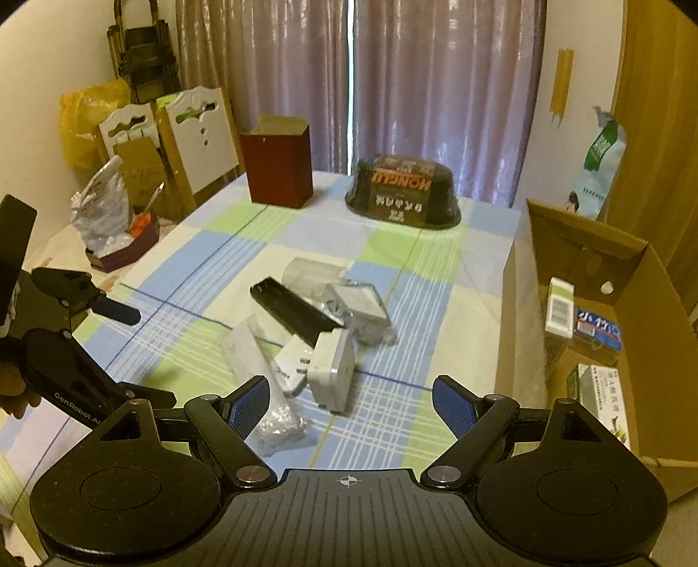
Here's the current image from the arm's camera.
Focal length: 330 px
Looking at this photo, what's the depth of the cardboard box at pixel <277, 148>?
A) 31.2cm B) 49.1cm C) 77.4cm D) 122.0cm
B) 49.1cm
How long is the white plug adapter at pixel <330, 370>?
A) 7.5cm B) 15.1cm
A) 7.5cm
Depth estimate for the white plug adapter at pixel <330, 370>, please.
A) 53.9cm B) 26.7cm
B) 26.7cm
